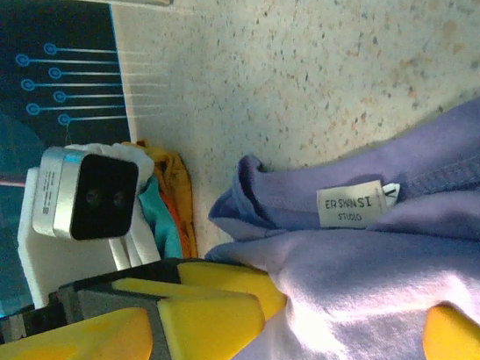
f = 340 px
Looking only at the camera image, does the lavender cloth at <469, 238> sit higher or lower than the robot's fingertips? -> higher
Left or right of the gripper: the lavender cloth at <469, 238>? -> right
